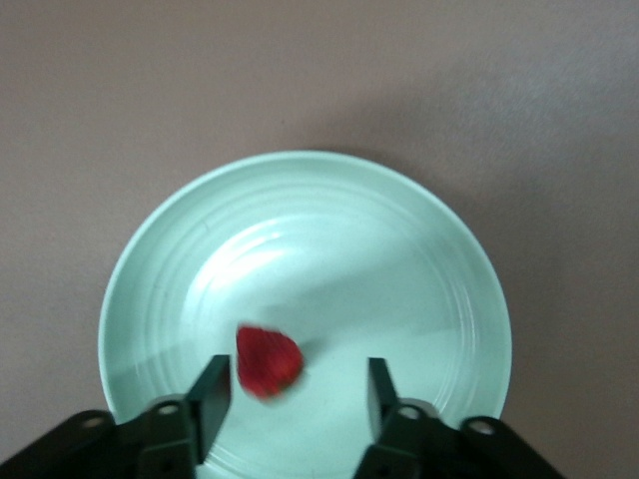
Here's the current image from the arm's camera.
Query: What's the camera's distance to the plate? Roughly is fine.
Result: About 20 centimeters
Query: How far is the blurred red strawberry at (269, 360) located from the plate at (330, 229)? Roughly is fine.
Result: About 7 centimeters
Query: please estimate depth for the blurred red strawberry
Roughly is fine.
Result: About 17 centimeters
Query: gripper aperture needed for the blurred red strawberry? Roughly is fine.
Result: About 3 centimeters
